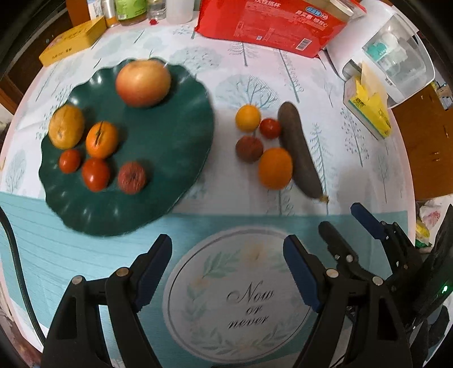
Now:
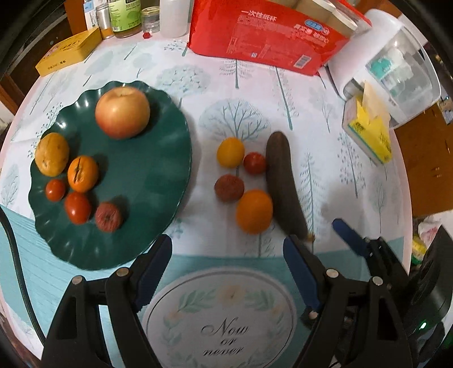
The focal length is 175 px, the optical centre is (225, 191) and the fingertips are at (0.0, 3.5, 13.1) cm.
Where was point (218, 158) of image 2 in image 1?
[236, 123]
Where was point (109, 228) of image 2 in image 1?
[134, 187]
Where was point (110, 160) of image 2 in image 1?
[130, 128]
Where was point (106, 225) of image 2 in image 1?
[130, 184]
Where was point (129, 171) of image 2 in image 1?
[151, 136]
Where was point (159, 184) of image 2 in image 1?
[183, 146]
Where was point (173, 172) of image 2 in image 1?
[196, 134]
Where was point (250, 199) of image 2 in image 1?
[270, 156]
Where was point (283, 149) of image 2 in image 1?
[294, 116]
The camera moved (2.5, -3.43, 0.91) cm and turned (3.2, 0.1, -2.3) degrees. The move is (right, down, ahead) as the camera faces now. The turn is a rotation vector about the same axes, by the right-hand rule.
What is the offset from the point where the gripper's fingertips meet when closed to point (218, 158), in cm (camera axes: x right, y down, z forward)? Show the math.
In image 1: (236, 123)
Lens distortion: too large to triangulate
Estimated depth ≈ 19.5 cm
Right of the camera = (x − centre x) × depth ÷ focal length = (218 − 225) × 19.5 ÷ 175 = -0.8 cm
Down from the camera = (y − centre y) × depth ÷ focal length = (158 − 191) × 19.5 ÷ 175 = -3.7 cm
From the fingertips = (right, down, depth) − fingertips = (-0.8, -3.7, 19.5) − (0.0, 3.5, 13.1) = (-0.8, -7.2, 6.4) cm
Between the fingers? no
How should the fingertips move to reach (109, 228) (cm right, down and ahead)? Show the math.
In image 1: (134, 187)
Lens distortion: too large to triangulate
Estimated depth ≈ 14.3 cm
Right of the camera ≈ -11.5 cm
Down from the camera ≈ 3.6 cm
From the fingertips = (right, down, depth) − fingertips = (-11.5, 3.6, 14.3) − (0.0, 3.5, 13.1) = (-11.5, 0.1, 1.2) cm
Between the fingers? no
